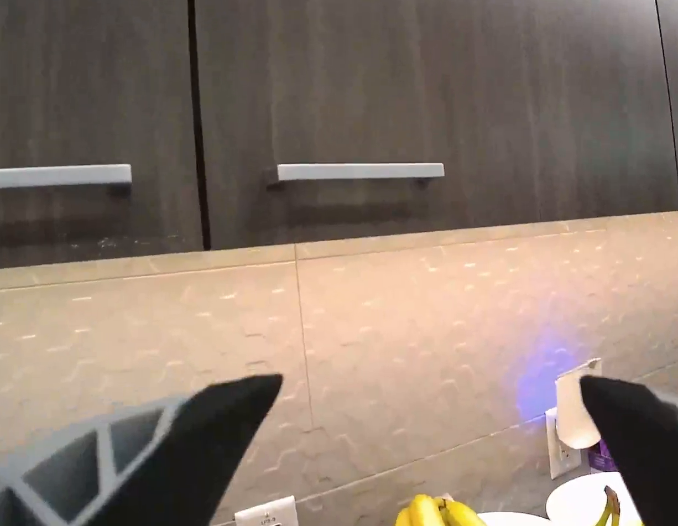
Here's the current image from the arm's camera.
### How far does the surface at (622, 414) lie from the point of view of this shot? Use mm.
~96 millimetres

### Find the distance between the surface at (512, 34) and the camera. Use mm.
~395 millimetres

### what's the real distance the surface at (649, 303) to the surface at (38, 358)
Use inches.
~40.1 inches

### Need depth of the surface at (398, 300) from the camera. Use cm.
~74.9 centimetres

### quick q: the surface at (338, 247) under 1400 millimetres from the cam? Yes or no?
yes

